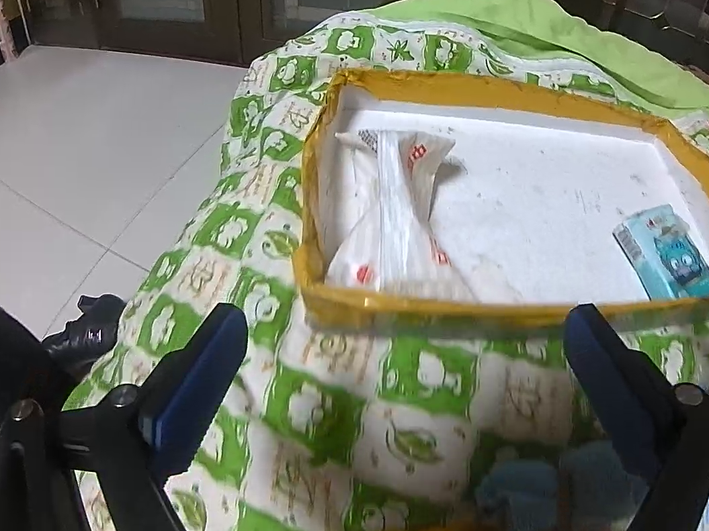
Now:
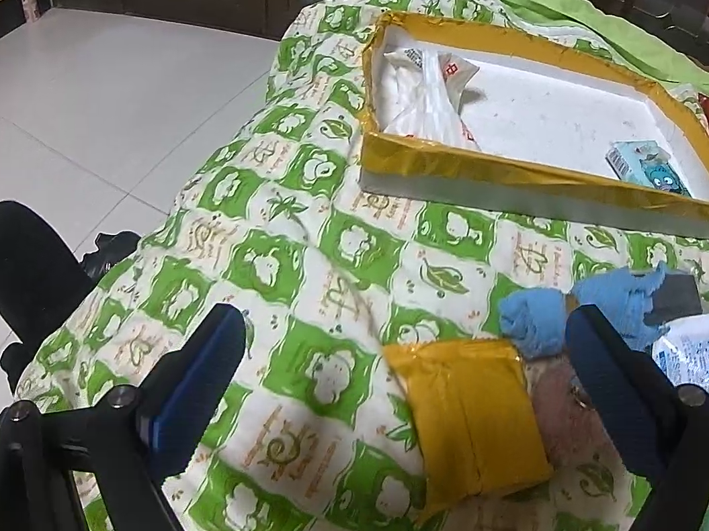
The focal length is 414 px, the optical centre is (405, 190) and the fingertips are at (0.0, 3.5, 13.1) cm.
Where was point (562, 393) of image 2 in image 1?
out of view
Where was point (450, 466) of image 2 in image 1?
out of view
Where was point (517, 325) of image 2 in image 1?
[495, 520]
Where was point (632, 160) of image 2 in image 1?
[645, 241]
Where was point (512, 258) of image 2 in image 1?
[498, 403]
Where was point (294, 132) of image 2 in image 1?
[235, 246]
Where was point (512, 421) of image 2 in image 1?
out of view
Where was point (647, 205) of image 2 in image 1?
[663, 314]
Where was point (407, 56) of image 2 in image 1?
[362, 140]
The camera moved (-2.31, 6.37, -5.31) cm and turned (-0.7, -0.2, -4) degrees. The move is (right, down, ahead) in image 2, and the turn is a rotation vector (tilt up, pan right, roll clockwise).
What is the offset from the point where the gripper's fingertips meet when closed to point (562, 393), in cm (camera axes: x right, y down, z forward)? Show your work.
Same point in image 1: out of view, so can't triangulate
Estimated depth ≈ 15.8 cm
Right of the camera ≈ 7.0 cm
Down from the camera ≈ 9.0 cm
Offset = (right, down, depth) - fingertips = (7.0, 9.0, 15.8) - (0.0, 3.5, 13.1) = (7.0, 5.5, 2.7) cm
Is that point where the fingertips would close? no
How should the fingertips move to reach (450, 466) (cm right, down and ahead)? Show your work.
Same point in image 1: out of view, so can't triangulate
Estimated depth ≈ 13.0 cm
Right of the camera ≈ 1.7 cm
Down from the camera ≈ 10.5 cm
Offset = (right, down, depth) - fingertips = (1.7, 10.5, 13.0) - (0.0, 3.5, 13.1) = (1.7, 7.0, -0.1) cm
Is that point where the fingertips would close? no
